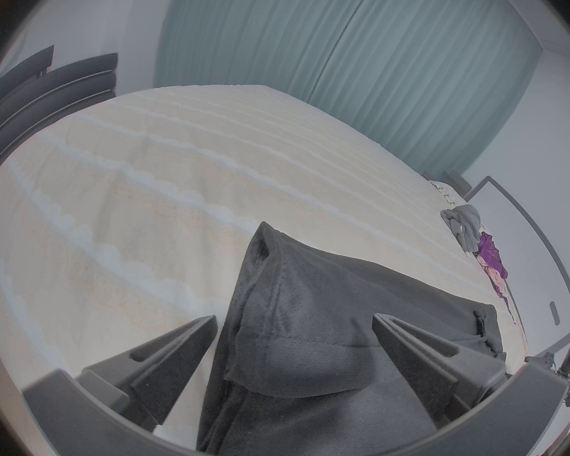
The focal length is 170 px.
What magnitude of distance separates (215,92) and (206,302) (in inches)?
23.58

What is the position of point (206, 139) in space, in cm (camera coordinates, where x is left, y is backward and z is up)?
(11.0, -21.3, 12.4)

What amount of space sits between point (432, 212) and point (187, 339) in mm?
699

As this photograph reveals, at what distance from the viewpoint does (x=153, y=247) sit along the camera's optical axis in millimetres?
100

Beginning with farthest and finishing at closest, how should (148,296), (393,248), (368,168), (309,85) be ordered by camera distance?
(309,85) > (368,168) > (393,248) > (148,296)

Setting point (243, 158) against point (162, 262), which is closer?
point (162, 262)

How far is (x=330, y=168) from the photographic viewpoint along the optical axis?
297 millimetres

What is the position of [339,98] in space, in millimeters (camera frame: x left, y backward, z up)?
(-422, -1138, 1049)

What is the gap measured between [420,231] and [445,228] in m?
0.285

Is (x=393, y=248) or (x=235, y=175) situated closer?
(x=235, y=175)

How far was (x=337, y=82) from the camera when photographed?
3.459 feet

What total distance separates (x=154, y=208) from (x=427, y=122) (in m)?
1.840

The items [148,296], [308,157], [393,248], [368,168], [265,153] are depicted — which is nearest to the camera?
[148,296]

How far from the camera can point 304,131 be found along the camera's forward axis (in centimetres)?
40.5

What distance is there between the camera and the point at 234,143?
0.229 m

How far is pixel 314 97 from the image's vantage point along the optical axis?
117.2 cm

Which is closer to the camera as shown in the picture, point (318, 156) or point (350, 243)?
point (350, 243)

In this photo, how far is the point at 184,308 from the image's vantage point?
8.6 cm

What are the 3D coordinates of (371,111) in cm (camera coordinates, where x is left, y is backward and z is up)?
(-69.7, -113.7, 97.1)

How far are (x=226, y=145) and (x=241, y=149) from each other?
0.021 m

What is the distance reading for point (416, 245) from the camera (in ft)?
0.810

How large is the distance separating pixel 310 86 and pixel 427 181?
1.176 metres

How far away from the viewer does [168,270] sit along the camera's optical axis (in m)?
0.096
